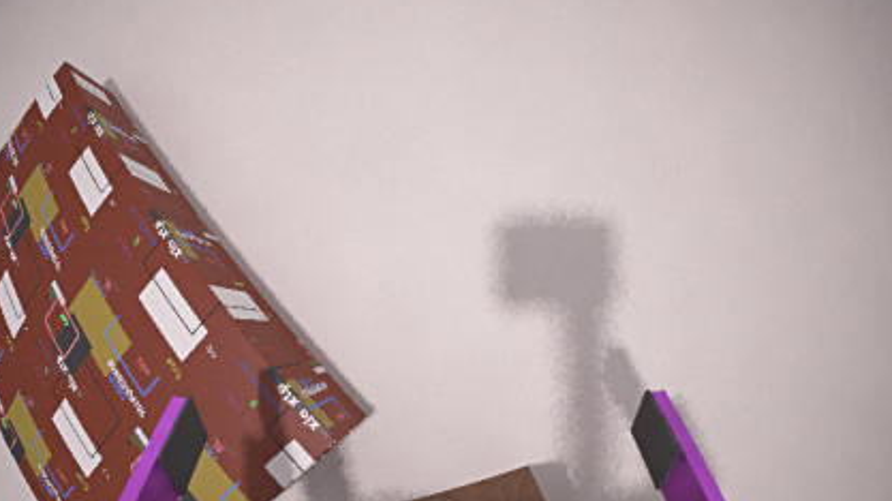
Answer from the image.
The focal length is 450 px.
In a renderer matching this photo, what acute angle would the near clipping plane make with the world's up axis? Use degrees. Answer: 80
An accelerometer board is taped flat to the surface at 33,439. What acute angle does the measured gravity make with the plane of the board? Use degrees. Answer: 90
